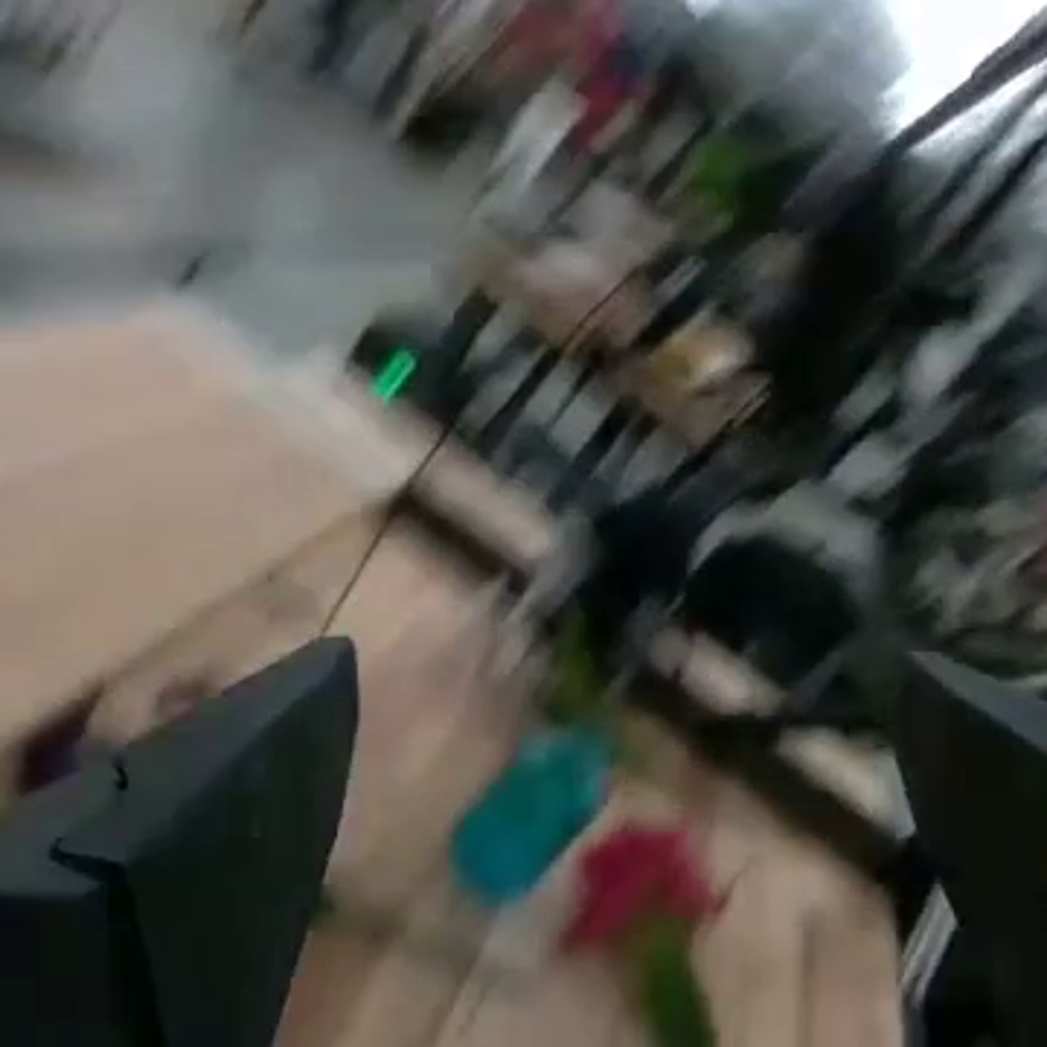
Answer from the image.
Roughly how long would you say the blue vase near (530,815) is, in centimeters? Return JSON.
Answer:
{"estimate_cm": 12}
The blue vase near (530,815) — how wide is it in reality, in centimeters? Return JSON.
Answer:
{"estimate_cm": 6}
